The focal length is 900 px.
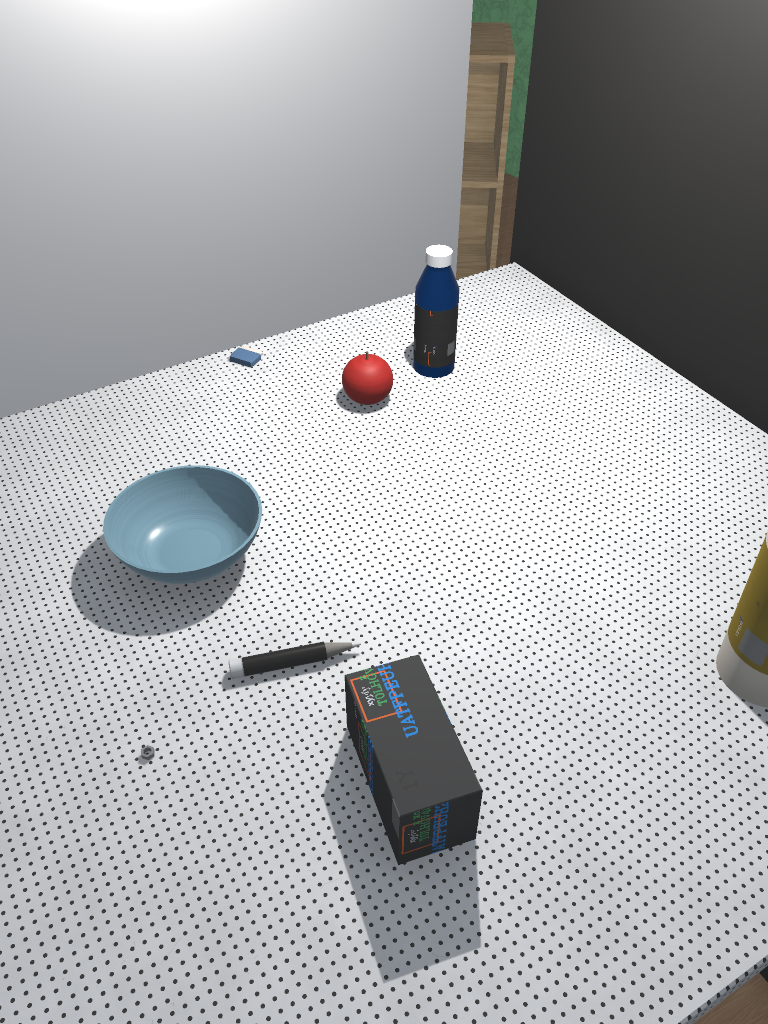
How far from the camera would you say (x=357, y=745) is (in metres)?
0.71

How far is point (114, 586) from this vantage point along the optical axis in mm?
851

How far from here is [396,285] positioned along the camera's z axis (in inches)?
57.36

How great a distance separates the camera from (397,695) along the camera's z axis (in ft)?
2.22

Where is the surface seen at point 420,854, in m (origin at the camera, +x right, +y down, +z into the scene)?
(0.026, 0.249, 0.652)

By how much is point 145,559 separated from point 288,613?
0.15 m

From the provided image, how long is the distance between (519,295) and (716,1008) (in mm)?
1122

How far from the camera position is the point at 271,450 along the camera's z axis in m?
1.00

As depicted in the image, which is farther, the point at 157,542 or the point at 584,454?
the point at 584,454

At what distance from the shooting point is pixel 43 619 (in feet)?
2.69

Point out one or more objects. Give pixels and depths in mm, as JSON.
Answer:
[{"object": "plug", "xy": [246, 356], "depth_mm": 1123}, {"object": "box", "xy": [412, 759], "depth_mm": 636}]

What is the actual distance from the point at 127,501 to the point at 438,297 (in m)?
0.42

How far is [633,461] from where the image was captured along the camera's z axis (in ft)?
3.24

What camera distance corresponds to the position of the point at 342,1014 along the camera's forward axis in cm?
58.0

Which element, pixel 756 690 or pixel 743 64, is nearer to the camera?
pixel 756 690

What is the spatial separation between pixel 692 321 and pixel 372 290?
21.72 inches

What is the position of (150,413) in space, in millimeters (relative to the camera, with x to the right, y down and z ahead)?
(-273, -115, 1050)

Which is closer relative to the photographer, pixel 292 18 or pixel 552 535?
pixel 552 535
